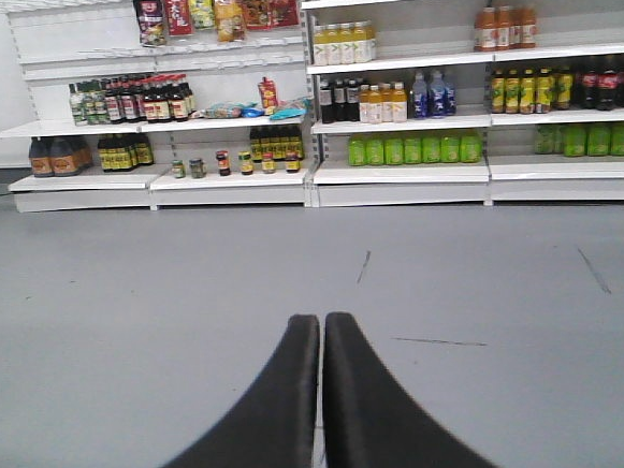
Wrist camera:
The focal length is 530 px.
| farther from lens, the spot at pixel x=303, y=312 or the spot at pixel x=542, y=239 | spot at pixel x=542, y=239 |
| depth of the spot at pixel x=349, y=204 (meters) | 2.8 |
| the spot at pixel x=360, y=23 z distance from camera (meters) | 2.6 |
| straight-line distance the spot at pixel x=360, y=23 to the spot at pixel x=542, y=239 (meters) | 1.3 |
| the spot at pixel x=349, y=204 to the spot at pixel x=389, y=195 straight line (meters) | 0.2 |
| the spot at pixel x=610, y=157–the spot at pixel x=337, y=466 distance (meters) | 3.0 |
| depth reading for the spot at pixel x=389, y=195 (meters) | 2.7 |
